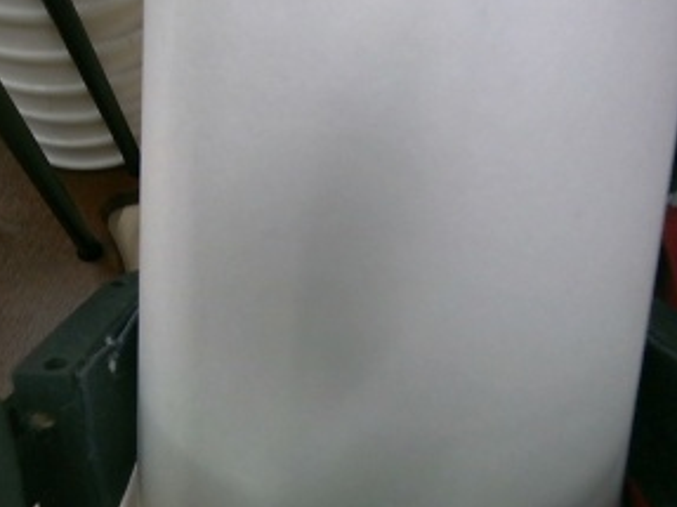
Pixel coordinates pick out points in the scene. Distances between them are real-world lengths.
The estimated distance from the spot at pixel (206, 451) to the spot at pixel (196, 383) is 8 millimetres.
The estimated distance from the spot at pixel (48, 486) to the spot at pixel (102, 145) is 142 millimetres.
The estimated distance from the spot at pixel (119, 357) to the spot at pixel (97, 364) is 5 millimetres.
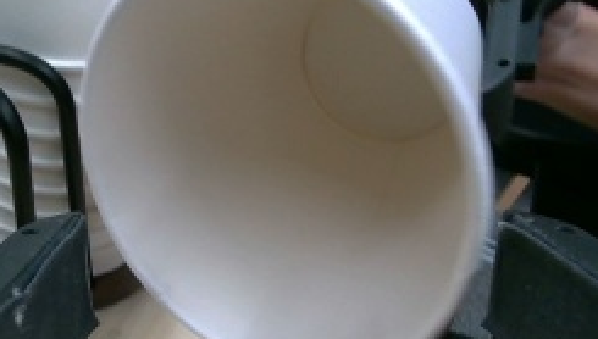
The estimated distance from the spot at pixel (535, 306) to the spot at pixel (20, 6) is 164 millimetres.
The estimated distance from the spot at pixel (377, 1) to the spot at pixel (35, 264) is 65 millimetres.
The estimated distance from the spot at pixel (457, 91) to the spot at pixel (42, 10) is 140 millimetres.
